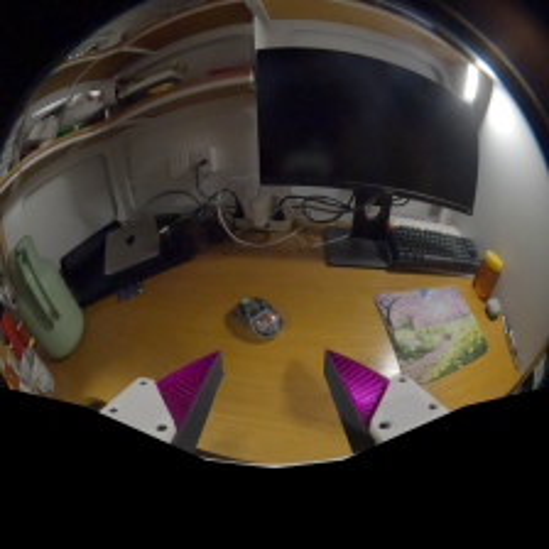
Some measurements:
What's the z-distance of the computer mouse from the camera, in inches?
13.9

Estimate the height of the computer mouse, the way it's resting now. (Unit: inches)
1.2

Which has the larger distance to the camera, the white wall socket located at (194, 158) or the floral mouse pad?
white wall socket

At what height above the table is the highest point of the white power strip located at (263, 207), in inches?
4.3

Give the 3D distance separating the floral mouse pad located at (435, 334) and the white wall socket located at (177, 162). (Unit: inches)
34.1

